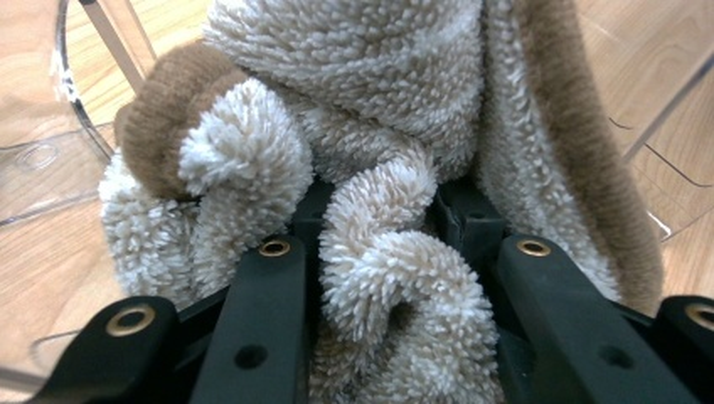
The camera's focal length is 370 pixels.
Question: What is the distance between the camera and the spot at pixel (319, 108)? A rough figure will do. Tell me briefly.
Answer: The spot at pixel (319, 108) sits 81 mm from the camera.

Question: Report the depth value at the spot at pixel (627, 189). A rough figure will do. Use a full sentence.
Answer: Along the camera's viewing axis, the spot at pixel (627, 189) is 78 mm out.

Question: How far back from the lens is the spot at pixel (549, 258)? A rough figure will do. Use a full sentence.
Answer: In this image, the depth of the spot at pixel (549, 258) is roughly 70 mm.

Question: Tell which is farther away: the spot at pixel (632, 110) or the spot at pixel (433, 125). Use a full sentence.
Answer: Of the two, the spot at pixel (632, 110) and the spot at pixel (433, 125), the farther is the spot at pixel (632, 110).

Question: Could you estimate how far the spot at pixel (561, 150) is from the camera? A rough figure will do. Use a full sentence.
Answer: The distance from the camera to the spot at pixel (561, 150) is 77 mm.

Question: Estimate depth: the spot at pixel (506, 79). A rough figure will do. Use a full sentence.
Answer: From the lens, the spot at pixel (506, 79) is about 76 mm away.

